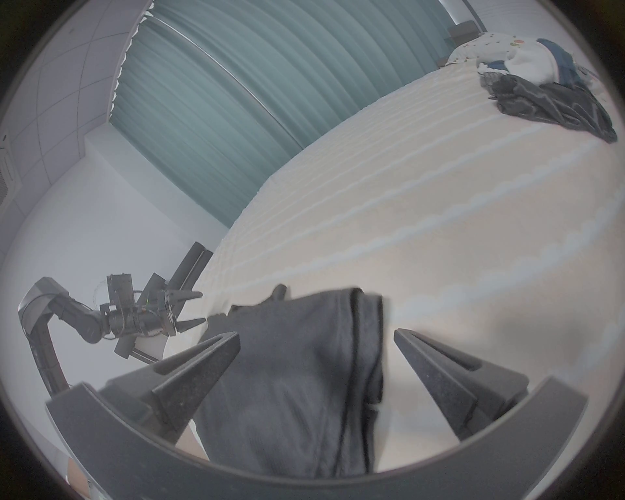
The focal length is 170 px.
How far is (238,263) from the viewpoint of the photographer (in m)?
0.451

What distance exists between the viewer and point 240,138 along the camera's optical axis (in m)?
1.354

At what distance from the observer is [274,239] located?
374 millimetres

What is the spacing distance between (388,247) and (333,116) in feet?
4.787

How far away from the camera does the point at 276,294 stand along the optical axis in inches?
8.63

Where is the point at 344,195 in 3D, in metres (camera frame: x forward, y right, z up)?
(0.288, 0.057, 0.098)

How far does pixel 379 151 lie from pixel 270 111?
137.3cm

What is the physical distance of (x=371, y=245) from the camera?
180 mm

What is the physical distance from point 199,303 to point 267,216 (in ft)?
1.273

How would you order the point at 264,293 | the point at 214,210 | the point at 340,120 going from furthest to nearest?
the point at 214,210
the point at 340,120
the point at 264,293

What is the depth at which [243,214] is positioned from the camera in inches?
38.69

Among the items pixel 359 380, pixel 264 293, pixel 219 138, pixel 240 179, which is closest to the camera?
pixel 359 380

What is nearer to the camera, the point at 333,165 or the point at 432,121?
the point at 432,121

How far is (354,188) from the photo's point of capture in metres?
0.280

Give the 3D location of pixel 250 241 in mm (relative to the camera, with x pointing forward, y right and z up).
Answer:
(493, -186, 27)

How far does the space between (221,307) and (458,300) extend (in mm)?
419

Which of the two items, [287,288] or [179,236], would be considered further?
[179,236]

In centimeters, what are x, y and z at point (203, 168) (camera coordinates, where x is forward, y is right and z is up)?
(163.7, -126.3, 95.0)

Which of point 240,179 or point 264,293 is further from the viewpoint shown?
point 240,179

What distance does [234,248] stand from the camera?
581 mm

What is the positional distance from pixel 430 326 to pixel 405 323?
19 millimetres

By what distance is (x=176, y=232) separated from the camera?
182.6cm

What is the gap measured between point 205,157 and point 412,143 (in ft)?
6.709
